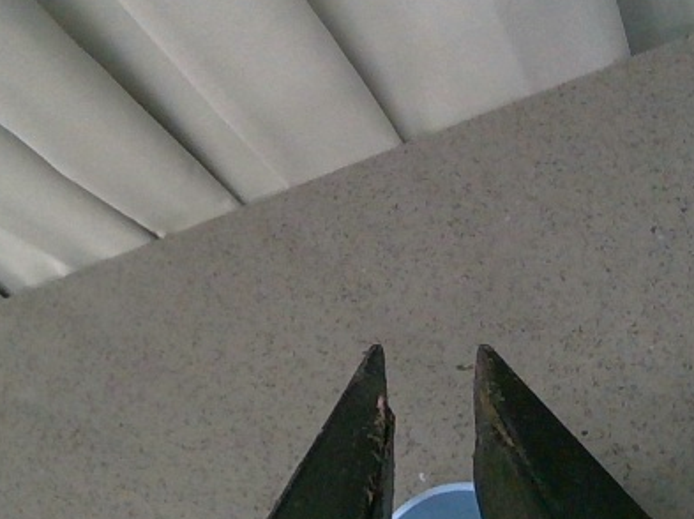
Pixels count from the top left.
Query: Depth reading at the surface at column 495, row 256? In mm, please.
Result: 420
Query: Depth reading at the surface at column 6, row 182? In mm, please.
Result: 527
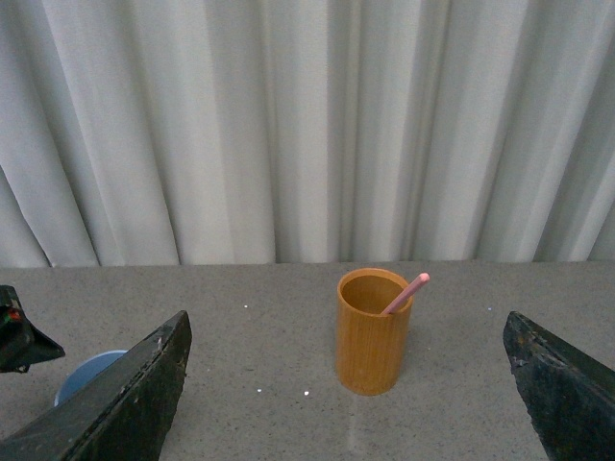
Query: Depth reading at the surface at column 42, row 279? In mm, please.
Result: 637
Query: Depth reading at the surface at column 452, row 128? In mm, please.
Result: 598
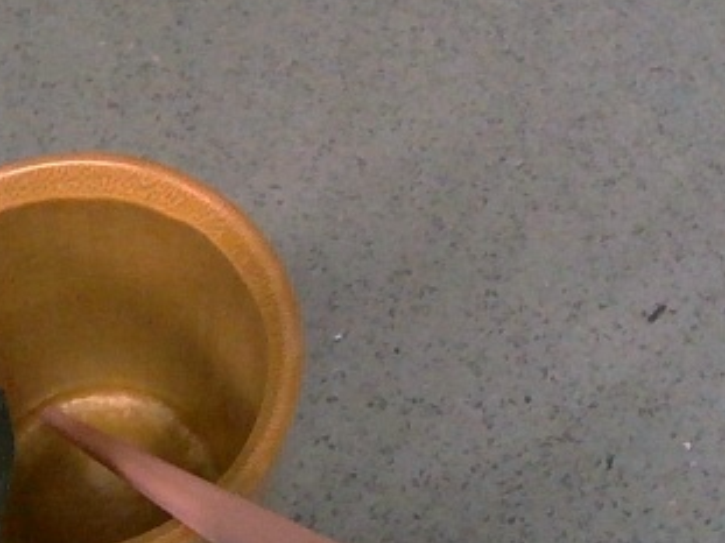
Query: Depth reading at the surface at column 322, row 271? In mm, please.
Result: 322
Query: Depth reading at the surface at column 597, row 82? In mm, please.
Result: 393
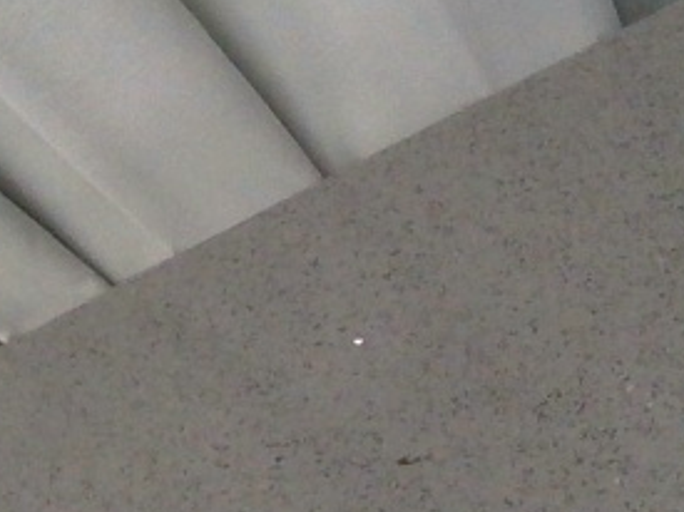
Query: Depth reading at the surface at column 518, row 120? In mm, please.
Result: 478
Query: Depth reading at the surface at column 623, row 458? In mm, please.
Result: 344
